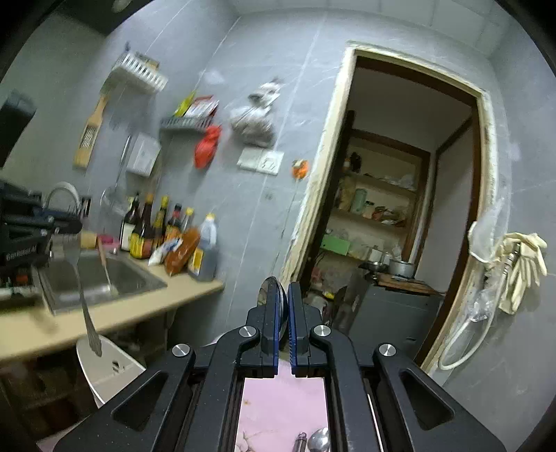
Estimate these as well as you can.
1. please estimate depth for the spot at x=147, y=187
The spot at x=147, y=187 sits 86.8cm from the camera.
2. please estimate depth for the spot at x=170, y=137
The spot at x=170, y=137 sits 89.3cm from the camera.
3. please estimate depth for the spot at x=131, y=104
The spot at x=131, y=104 sits 59.9cm from the camera.
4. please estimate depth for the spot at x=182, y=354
The spot at x=182, y=354 sits 6.2cm from the camera.
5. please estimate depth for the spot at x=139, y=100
The spot at x=139, y=100 sits 63.1cm from the camera.
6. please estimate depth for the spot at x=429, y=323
The spot at x=429, y=323 sits 90.4cm from the camera.
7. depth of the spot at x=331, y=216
The camera is separated from the spot at x=331, y=216 by 200.2cm.
